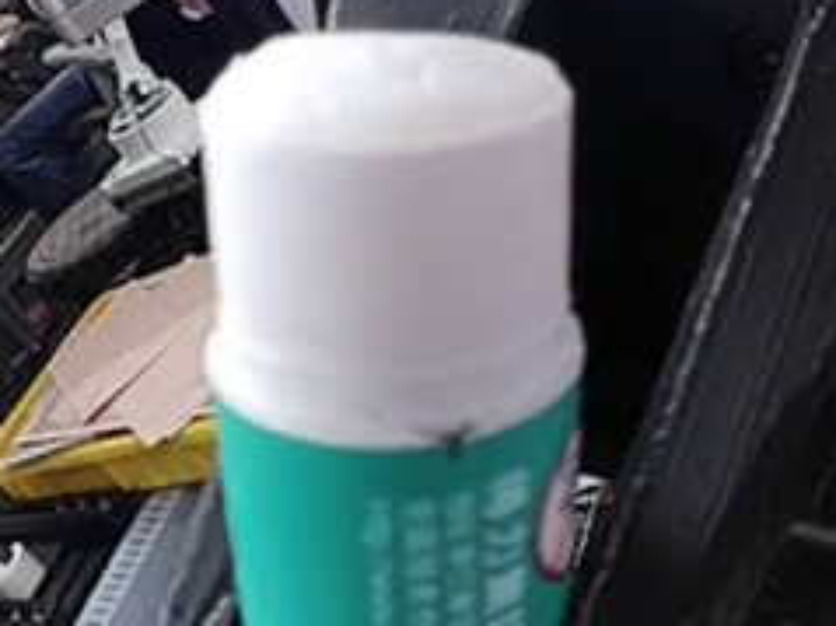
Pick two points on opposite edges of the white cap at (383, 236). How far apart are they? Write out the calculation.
Physical size ≈ 1.7 cm
Edge pixels: (211, 242), (568, 231)
Size in pixels = sqrt((568 - 211)^2 + (242 - 231)^2) = 357 px
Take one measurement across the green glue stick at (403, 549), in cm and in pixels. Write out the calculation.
Physical size ≈ 1.8 cm
Edge pixels: (234, 554), (573, 545)
Size in pixels = sqrt((573 - 234)^2 + (554 - 545)^2) = 339 px
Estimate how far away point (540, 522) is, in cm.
6.1
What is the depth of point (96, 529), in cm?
90.6
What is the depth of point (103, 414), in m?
0.894
